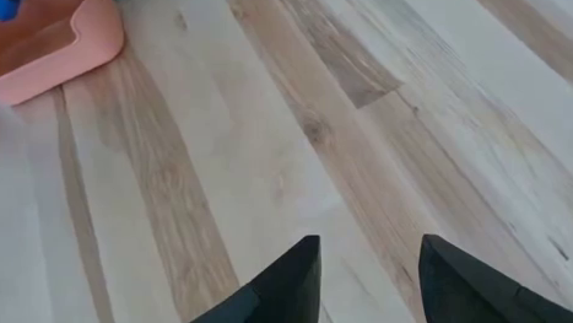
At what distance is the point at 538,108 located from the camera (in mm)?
257

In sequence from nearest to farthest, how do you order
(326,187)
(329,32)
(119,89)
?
1. (326,187)
2. (329,32)
3. (119,89)

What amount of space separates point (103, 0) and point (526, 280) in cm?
41.7

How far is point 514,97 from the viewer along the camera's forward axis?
26.6 cm

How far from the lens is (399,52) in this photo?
0.315 m

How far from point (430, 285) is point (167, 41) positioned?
375 millimetres

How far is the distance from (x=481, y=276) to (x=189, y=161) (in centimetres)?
27.7

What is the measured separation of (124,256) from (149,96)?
146 millimetres

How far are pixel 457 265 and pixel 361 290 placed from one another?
0.549 ft

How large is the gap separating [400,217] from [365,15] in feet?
0.611

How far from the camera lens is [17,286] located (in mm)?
319

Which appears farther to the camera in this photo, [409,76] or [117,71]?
[117,71]

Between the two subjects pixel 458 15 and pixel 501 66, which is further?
pixel 458 15

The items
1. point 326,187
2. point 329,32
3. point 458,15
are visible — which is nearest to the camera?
point 326,187

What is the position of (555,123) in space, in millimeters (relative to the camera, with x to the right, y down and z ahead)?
(178, -26, 248)

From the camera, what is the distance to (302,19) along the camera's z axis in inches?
14.37

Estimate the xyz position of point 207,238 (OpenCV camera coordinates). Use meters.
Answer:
(-0.054, 0.055, 0.288)

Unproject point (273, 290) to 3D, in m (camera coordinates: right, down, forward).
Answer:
(-0.002, 0.023, 0.072)

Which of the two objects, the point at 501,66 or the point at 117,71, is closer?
the point at 501,66

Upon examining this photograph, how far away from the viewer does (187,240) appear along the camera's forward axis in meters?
0.293

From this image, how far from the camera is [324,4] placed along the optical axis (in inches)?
14.39

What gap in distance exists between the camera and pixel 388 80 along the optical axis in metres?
0.306

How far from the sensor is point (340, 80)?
32.0 cm
